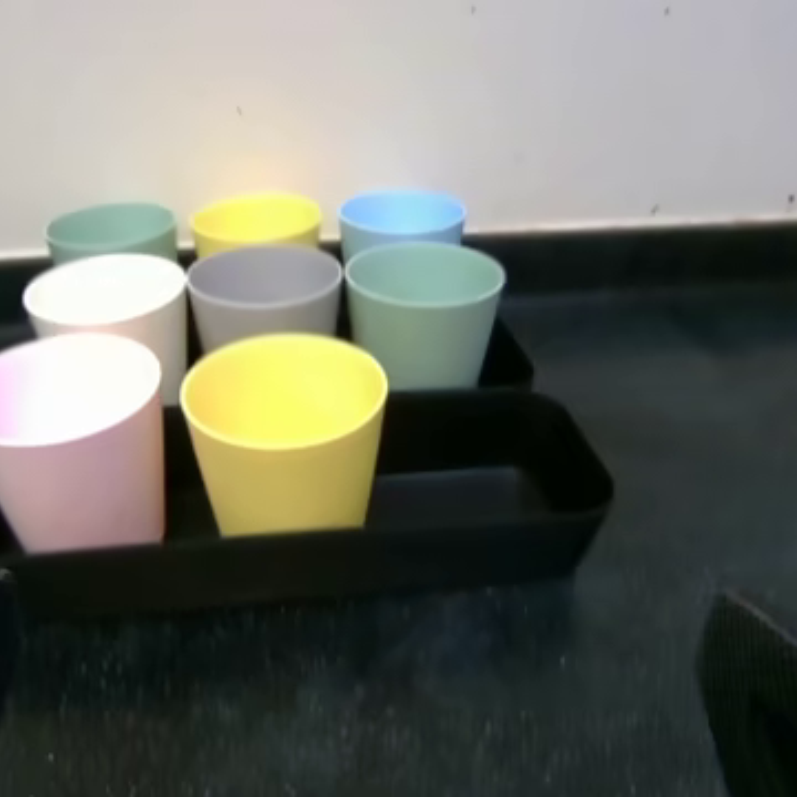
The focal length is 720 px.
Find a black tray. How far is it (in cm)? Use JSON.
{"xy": [492, 497], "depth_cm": 33.1}
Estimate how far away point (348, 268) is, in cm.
35.0
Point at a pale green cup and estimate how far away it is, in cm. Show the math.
Location: (437, 333)
Endpoints: (350, 315), (494, 315)
Apparent size = 494 - 350 = 144 px
Physical size ≈ 6.6 cm
Distance from the camera = focal length * physical size / apparent size = 720 * 6.6 / 144 = 33.0 cm
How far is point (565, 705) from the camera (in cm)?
24.9
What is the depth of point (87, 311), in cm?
36.0
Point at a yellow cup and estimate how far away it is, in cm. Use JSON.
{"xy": [284, 390], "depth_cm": 29.7}
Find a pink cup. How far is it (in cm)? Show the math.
Location: (54, 406)
Endpoints: (50, 338), (69, 547)
Apparent size = sqrt((69 - 50)^2 + (547 - 338)^2) = 210 px
Physical size ≈ 8.6 cm
Distance from the camera = focal length * physical size / apparent size = 720 * 8.6 / 210 = 29.5 cm
